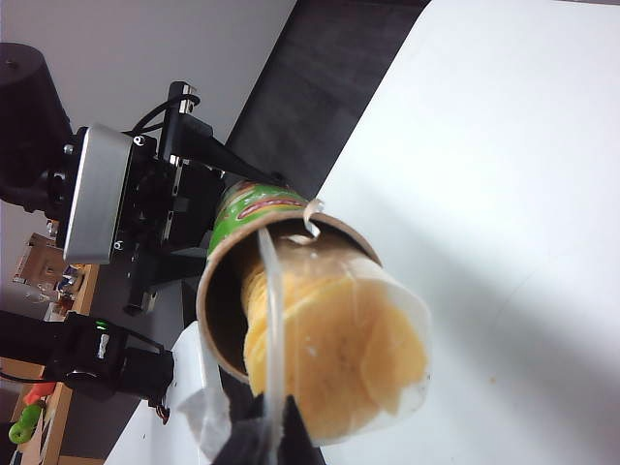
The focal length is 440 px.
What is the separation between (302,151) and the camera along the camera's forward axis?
2.31m

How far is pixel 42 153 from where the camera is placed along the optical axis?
302 millimetres

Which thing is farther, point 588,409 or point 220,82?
point 220,82

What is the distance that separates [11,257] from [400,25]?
263.3 centimetres

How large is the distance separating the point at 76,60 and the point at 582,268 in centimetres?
305.4

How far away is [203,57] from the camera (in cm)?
294.0

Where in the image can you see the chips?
(320, 339)

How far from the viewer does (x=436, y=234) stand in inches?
15.66

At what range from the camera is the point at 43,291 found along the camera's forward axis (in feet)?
6.20

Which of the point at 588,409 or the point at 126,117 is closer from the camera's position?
the point at 588,409

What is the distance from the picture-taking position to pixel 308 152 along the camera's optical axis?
225.6 cm

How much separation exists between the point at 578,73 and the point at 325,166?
5.674 ft

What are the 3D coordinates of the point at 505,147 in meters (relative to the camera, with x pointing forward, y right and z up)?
(0.369, 0.158, 0.069)

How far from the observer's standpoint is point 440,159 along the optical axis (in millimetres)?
430

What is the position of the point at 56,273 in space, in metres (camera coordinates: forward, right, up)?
(1.971, -1.152, -0.190)

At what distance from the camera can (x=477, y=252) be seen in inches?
13.97

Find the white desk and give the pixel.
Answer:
[484, 145]

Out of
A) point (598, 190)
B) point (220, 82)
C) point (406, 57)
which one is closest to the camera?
point (598, 190)

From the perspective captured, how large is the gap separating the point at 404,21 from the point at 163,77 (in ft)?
5.57
